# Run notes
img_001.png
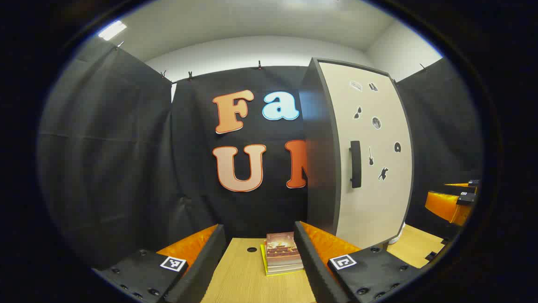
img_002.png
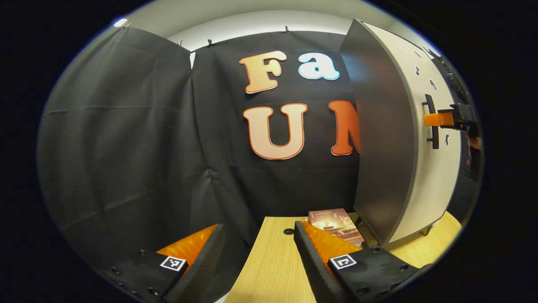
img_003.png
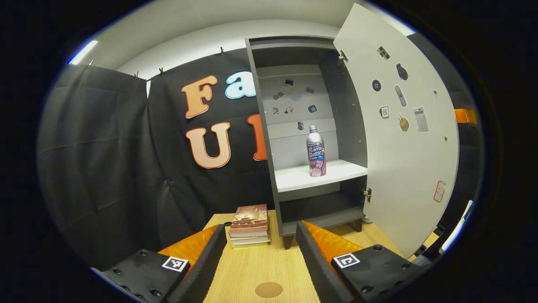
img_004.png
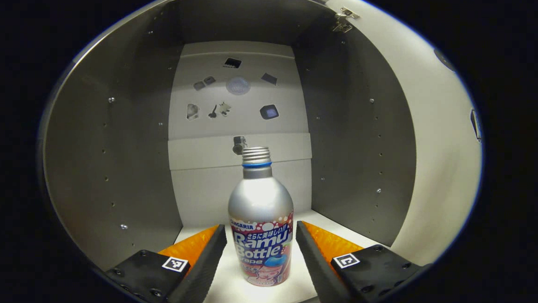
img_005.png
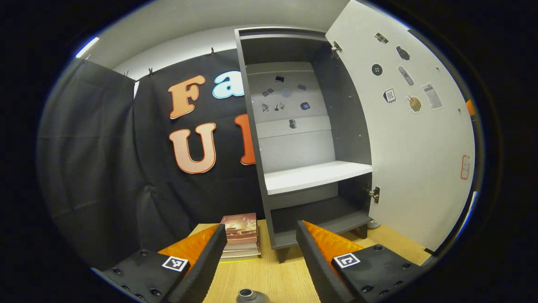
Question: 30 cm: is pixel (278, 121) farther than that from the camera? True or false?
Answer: True.

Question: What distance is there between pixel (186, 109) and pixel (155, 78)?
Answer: 50 cm.

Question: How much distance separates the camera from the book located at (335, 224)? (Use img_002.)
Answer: 47 cm.

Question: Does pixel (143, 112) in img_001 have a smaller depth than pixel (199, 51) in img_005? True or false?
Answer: True.

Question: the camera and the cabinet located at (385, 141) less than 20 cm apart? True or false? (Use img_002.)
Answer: False.

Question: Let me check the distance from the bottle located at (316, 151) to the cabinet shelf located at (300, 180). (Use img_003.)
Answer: 12 cm.

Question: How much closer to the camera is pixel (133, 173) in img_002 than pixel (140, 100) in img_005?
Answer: 38 cm.

